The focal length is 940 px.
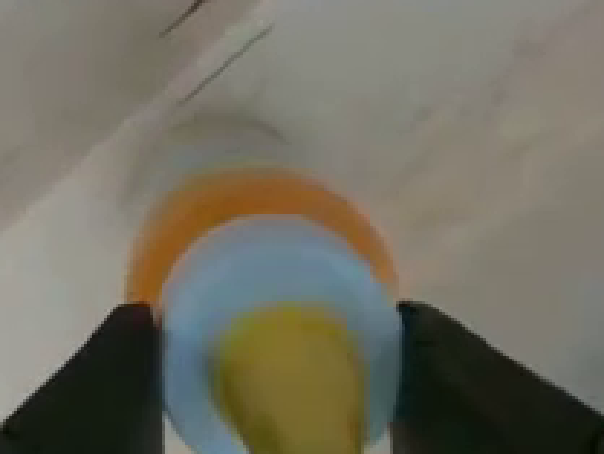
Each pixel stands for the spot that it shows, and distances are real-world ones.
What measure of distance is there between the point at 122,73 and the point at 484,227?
0.264 ft

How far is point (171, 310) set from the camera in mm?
100

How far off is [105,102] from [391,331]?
10.3 cm

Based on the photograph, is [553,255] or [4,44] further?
[553,255]

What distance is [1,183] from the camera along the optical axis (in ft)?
0.604

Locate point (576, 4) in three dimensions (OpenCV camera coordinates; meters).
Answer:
(0.054, -0.045, 0.192)

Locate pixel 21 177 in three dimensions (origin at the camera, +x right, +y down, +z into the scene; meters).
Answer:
(-0.057, -0.010, 0.184)

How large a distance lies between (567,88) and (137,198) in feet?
0.295

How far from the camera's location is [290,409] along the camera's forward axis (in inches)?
3.55

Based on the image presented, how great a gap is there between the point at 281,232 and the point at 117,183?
0.297 ft

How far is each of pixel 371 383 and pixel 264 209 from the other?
27 mm

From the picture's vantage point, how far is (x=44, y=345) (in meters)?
0.192

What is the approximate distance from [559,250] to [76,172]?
0.101 metres

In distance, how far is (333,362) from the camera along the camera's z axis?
0.094 m

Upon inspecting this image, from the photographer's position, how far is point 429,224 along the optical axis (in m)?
0.198

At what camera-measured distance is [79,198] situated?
0.187 m

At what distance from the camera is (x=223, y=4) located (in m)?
0.183

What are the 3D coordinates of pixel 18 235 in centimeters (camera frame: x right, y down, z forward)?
(-5.8, 0.2, 18.7)

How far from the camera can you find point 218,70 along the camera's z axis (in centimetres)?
18.6
